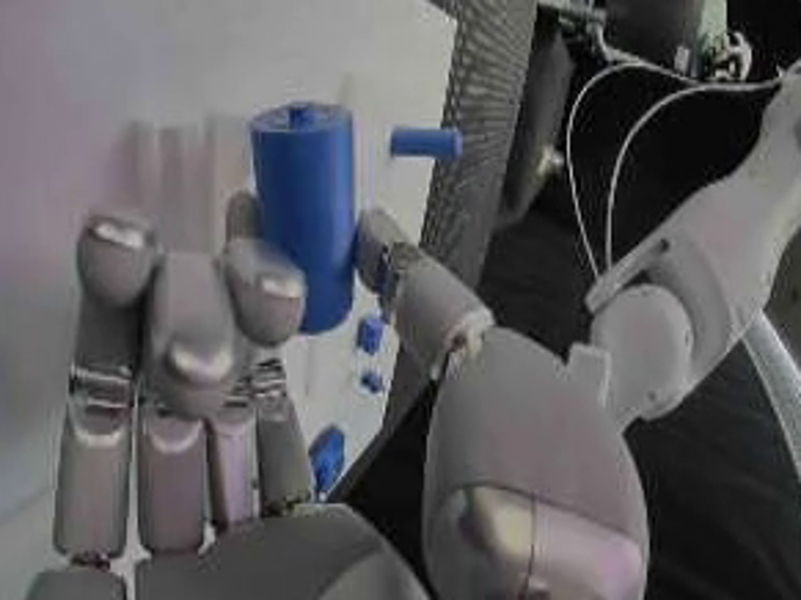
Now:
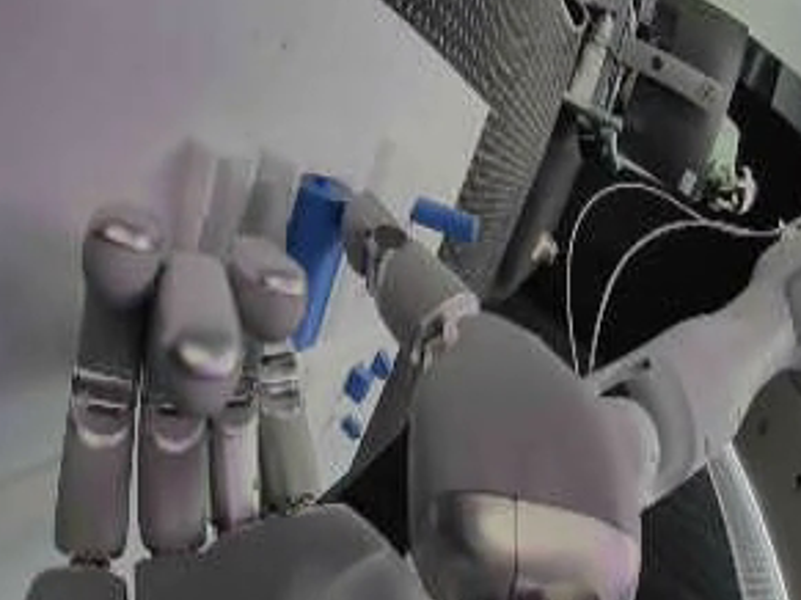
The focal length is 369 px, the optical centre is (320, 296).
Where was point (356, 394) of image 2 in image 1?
[370, 347]
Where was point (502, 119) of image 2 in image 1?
[476, 34]
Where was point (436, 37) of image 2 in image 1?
out of view
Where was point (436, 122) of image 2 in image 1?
[405, 50]
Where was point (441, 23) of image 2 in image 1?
out of view
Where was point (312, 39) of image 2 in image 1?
out of view
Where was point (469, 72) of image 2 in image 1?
out of view
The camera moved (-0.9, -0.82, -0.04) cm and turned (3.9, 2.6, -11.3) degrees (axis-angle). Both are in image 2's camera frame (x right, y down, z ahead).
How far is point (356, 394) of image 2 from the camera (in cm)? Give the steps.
In image 1: (370, 347)
Lens distortion: too large to triangulate
Depth ≈ 29.8 cm
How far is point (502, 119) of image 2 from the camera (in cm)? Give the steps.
In image 1: (476, 34)
Lens distortion: too large to triangulate
Depth ≈ 33.9 cm
